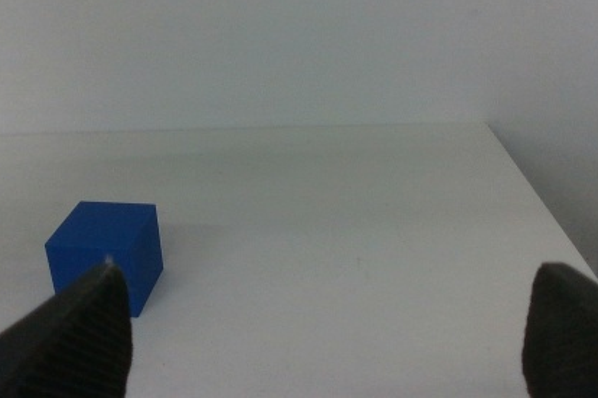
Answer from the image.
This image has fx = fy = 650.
<question>Which way is the blue cube, left or right of the gripper jaws?</question>
<answer>Left.</answer>
<question>After going 57 centimeters forward, am I still short of the blue cube?</question>
<answer>No.</answer>
